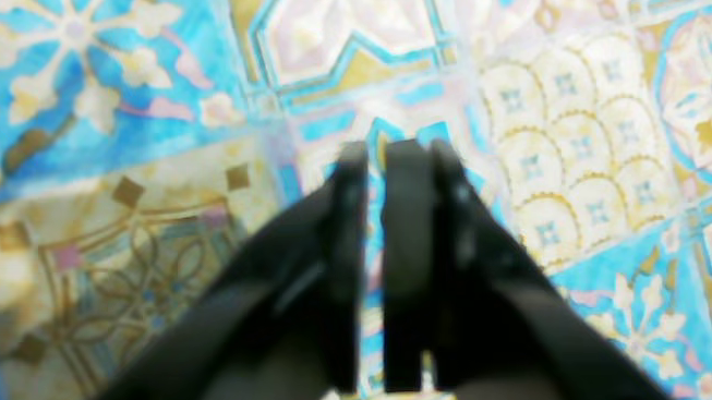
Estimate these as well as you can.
distance point (0, 346) to the patterned cloth located at (125, 37): 99 millimetres
the patterned cloth located at (125, 37) z-depth: 194 millimetres
more distant: point (219, 300) or point (448, 75): Point (448, 75)
nearest to cam (point (0, 346)|point (209, 65)): Point (0, 346)
sensor-to-point (671, 280) distance: 261 millimetres
point (709, 46) z distance from camera: 280 millimetres
sensor-to-point (206, 234) distance: 194 millimetres
3D distance between point (209, 65) and point (709, 46): 237 millimetres
